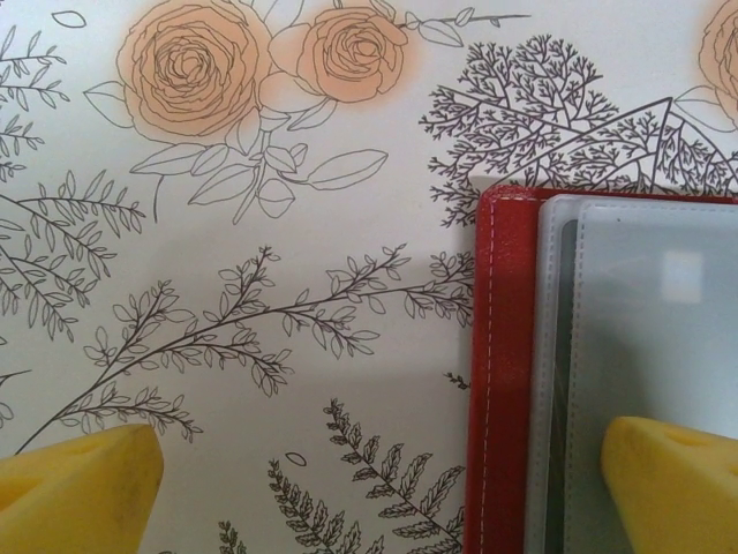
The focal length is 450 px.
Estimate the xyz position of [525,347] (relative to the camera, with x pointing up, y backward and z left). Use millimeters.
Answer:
(-16, -101, -34)

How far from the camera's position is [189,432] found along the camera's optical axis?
106 millimetres

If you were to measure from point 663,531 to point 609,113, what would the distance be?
9.1 centimetres

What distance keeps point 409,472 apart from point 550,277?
0.055 meters

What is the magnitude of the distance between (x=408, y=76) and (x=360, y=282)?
0.053m

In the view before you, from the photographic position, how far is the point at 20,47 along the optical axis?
11.7 centimetres

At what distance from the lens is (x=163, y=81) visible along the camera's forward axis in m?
0.115

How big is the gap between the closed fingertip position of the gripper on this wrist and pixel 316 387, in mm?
21

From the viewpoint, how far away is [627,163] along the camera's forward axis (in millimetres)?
109

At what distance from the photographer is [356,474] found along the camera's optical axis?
10.4cm

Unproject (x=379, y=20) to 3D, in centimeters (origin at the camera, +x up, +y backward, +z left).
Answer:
(6.6, -11.4, -0.2)

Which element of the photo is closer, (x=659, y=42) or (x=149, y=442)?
(x=149, y=442)

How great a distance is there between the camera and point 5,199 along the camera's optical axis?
0.113m

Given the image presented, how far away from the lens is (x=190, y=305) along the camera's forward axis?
0.358 feet

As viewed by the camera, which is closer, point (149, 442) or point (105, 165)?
point (149, 442)

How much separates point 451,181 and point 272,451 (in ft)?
0.254

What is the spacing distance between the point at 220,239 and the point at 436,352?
0.194 feet

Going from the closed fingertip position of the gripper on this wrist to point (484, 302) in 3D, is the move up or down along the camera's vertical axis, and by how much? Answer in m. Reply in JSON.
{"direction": "up", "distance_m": 0.029}

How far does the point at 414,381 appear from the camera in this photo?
106 millimetres

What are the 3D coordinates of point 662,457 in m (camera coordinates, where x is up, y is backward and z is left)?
(-0.031, -0.076, -0.049)

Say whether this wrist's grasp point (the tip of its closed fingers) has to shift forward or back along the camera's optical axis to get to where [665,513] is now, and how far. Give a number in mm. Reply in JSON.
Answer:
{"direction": "back", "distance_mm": 19}

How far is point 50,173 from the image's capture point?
0.113m

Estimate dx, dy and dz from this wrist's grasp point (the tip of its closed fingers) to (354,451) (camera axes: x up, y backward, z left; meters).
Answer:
(-0.006, -0.011, 0.006)
